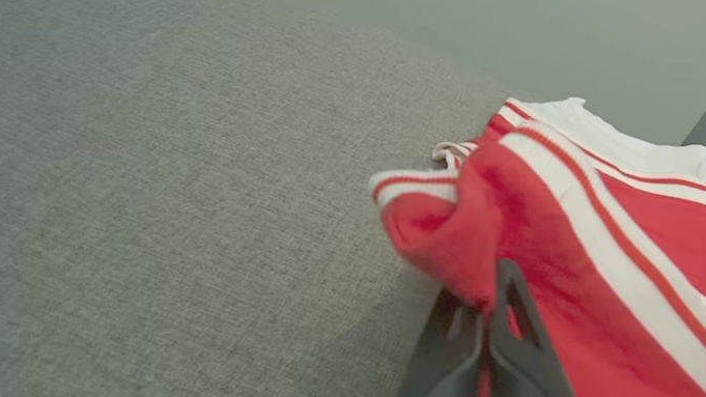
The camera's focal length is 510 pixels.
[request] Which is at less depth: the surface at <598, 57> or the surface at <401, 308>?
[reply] the surface at <401, 308>
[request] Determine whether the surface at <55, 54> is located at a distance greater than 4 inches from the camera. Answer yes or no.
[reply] yes
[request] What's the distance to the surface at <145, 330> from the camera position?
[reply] roughly 6.0 inches
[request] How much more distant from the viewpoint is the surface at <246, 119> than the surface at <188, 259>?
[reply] roughly 2.4 inches
